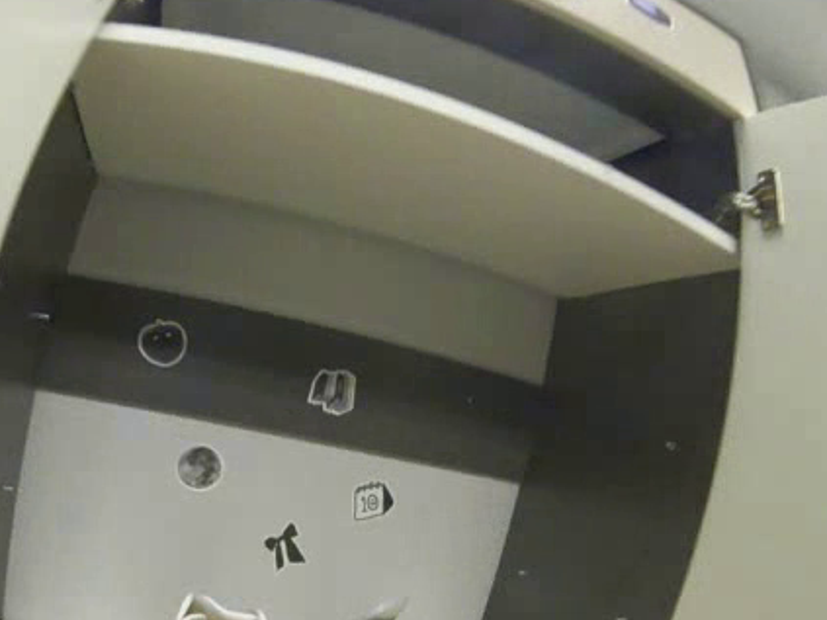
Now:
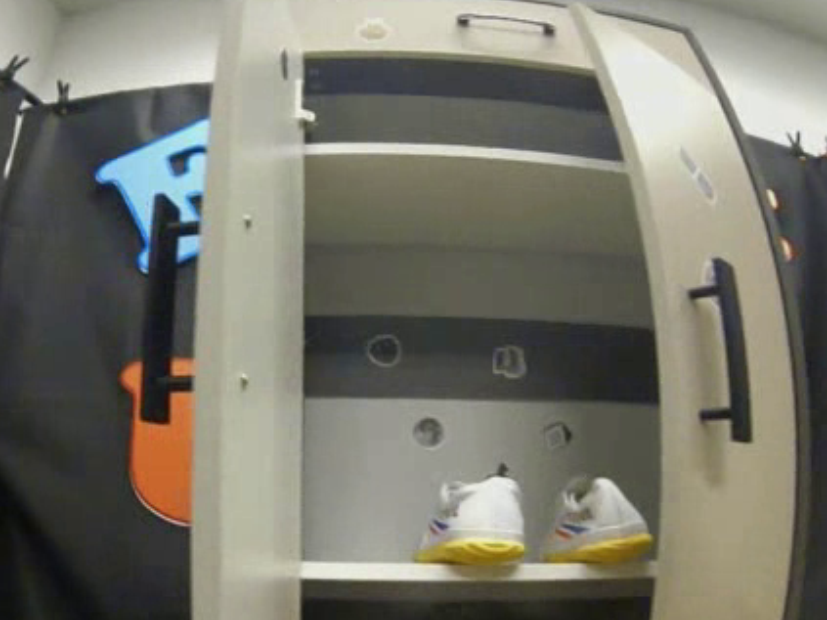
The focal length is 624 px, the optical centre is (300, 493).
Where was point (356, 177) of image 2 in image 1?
[182, 84]
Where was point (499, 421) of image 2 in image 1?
[300, 468]
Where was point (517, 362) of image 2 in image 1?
[343, 394]
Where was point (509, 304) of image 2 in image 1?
[356, 310]
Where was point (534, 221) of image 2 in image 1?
[431, 207]
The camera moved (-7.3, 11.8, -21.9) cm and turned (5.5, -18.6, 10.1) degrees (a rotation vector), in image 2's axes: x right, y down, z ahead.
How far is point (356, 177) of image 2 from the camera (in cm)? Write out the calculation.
In image 1: (182, 84)
Lens distortion: too large to triangulate
Depth by eye ≈ 57.9 cm
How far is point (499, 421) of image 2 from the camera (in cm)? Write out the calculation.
In image 1: (300, 468)
Lens distortion: too large to triangulate
Depth by eye ≈ 77.3 cm
